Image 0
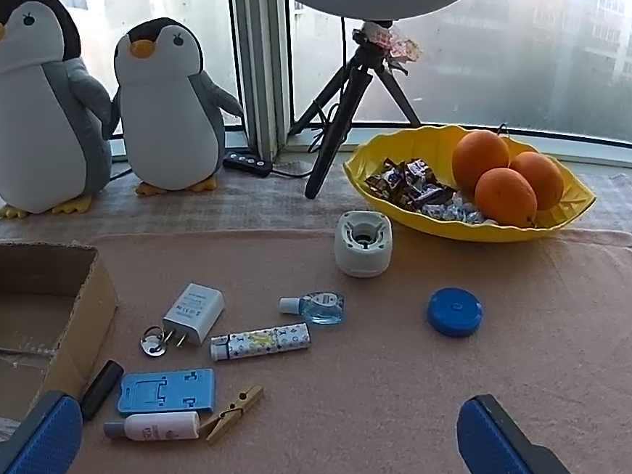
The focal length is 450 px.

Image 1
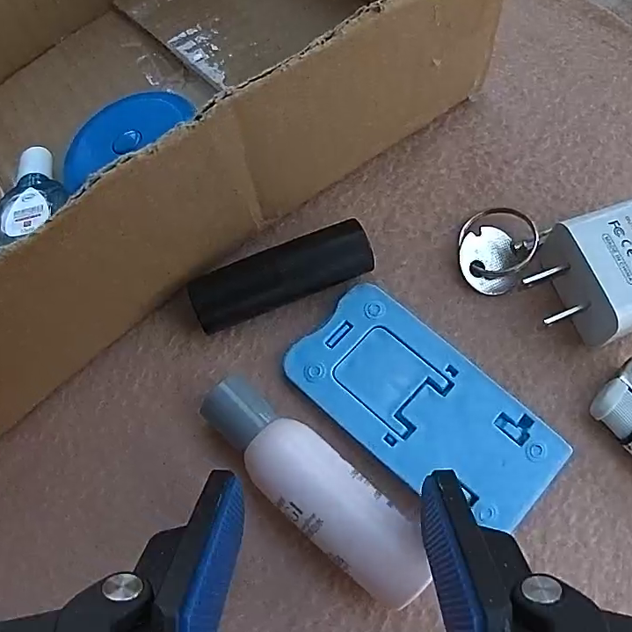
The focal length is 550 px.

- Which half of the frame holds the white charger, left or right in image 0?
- Left
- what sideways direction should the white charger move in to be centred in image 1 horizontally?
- Left
